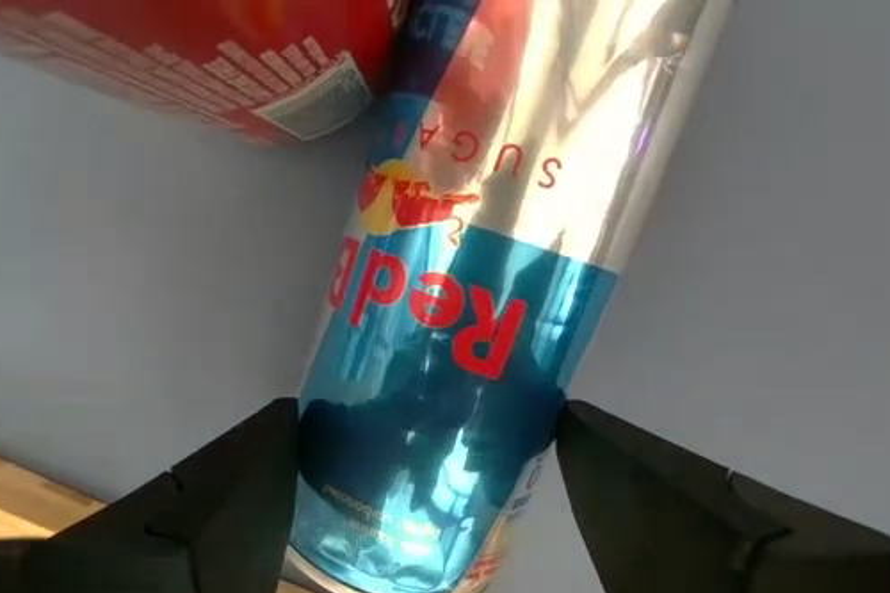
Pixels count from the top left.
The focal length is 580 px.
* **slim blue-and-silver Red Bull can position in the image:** (453, 339)
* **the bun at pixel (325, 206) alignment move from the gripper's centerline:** not found
